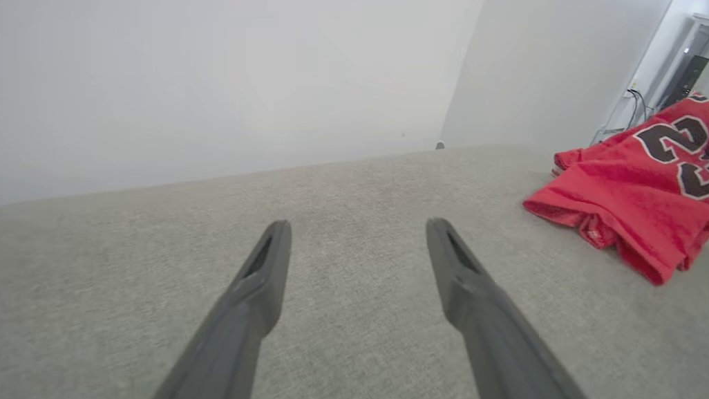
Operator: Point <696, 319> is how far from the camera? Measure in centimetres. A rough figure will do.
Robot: 24
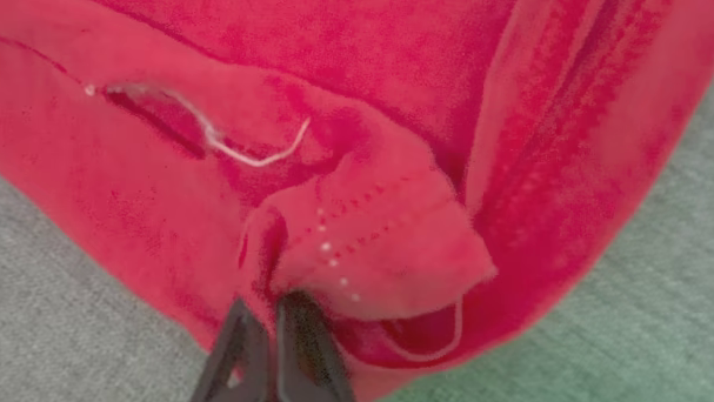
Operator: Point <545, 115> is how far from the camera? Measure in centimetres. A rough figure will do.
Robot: 10
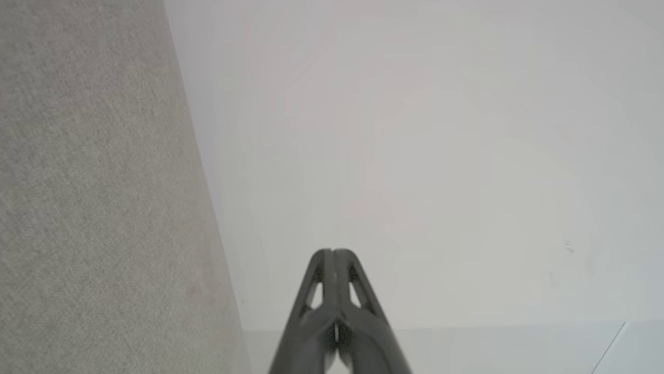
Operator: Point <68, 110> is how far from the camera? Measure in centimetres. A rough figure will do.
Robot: 19
